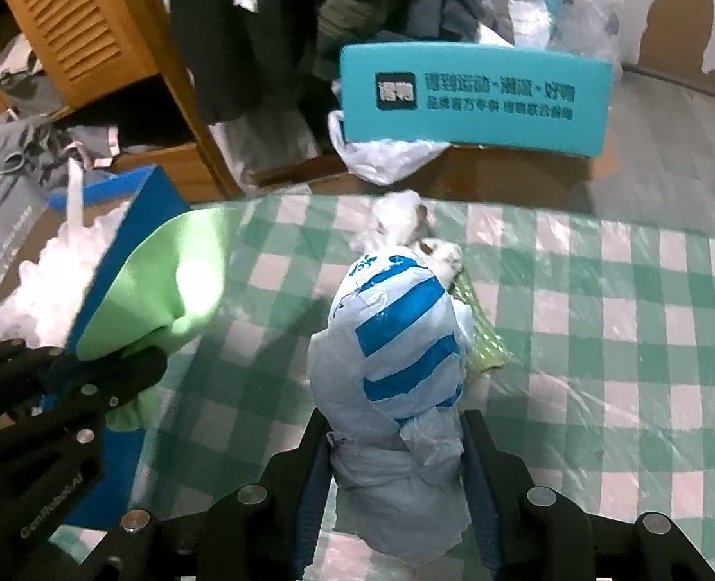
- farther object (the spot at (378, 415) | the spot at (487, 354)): The spot at (487, 354)
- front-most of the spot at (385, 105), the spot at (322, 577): The spot at (322, 577)
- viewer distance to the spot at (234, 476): 255 mm
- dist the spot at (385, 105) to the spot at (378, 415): 466 mm
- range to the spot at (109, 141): 902 mm
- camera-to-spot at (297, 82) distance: 555 mm
